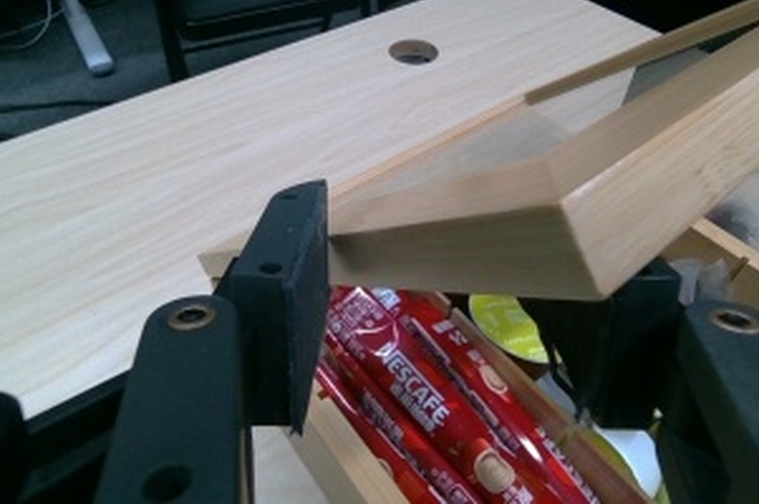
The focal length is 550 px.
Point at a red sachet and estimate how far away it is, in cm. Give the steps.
Pixel: (387, 351)
Edges: (417, 423), (454, 389)
Size in the image = sqrt((454 - 417)^2 + (423 - 389)^2) = 50 px
Physical size ≈ 1.9 cm
Distance from the camera = focal length * physical size / size in the image = 550 * 1.9 / 50 = 20.9 cm
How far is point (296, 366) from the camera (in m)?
0.079
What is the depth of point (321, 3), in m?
1.140
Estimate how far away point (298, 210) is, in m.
0.097
